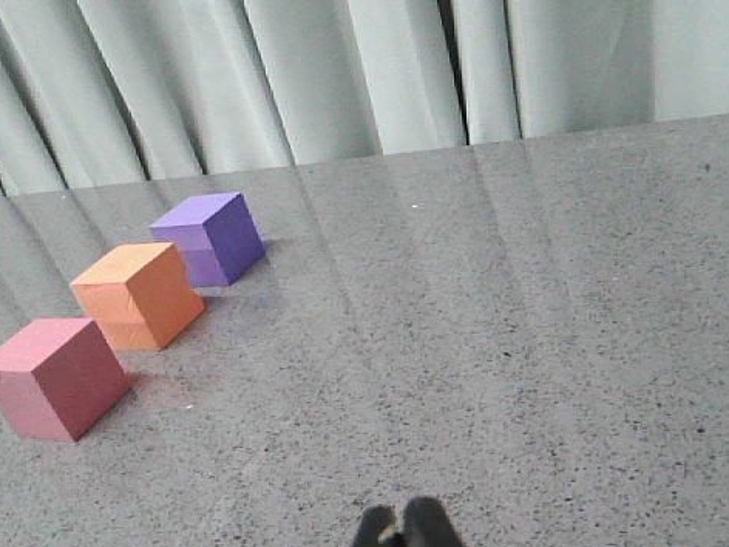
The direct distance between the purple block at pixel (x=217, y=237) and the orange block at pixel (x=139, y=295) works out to 9.7 cm.
